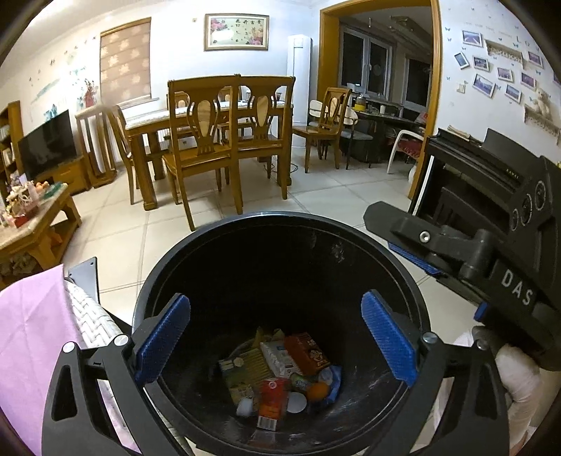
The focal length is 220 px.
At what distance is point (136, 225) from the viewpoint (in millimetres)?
1509

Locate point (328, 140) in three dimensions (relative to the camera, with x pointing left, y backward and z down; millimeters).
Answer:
(-742, -2807, -1337)

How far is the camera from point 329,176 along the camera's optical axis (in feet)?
7.79

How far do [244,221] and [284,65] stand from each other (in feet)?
12.22

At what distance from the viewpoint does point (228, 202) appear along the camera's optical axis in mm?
1794

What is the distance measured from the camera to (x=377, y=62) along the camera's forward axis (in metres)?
3.13

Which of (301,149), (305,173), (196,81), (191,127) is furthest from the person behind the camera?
(301,149)

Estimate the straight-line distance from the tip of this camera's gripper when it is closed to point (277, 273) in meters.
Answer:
0.17

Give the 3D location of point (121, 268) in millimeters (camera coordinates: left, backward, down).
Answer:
(1017, -1143, 218)

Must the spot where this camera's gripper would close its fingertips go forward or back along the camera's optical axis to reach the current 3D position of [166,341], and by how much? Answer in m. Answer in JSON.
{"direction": "back", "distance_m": 0.048}

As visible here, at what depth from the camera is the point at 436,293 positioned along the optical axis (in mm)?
1033

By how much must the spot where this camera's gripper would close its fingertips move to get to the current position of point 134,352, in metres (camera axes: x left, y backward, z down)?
(0.055, 0.069, 0.011)

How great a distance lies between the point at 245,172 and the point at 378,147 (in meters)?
1.98

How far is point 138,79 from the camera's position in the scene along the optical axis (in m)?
2.03

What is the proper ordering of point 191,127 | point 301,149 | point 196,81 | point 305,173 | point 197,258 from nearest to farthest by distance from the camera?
point 197,258 → point 196,81 → point 191,127 → point 305,173 → point 301,149

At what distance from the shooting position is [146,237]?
1.39 m

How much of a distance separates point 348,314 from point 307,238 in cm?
12.1

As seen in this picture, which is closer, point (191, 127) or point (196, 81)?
point (196, 81)

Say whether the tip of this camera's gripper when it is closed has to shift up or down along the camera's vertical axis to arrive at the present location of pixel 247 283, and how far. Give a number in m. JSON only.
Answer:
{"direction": "down", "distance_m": 0.033}

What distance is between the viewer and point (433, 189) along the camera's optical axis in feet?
4.96

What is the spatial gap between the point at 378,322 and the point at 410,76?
565.8 centimetres

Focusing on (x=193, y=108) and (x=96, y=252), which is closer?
(x=193, y=108)

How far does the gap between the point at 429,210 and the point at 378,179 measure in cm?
93.7

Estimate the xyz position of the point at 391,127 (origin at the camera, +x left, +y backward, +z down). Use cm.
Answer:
(-184.9, -282.4, -173.5)

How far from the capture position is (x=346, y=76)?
124.93 inches

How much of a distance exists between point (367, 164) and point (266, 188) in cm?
173.9

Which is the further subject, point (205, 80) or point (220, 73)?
point (220, 73)
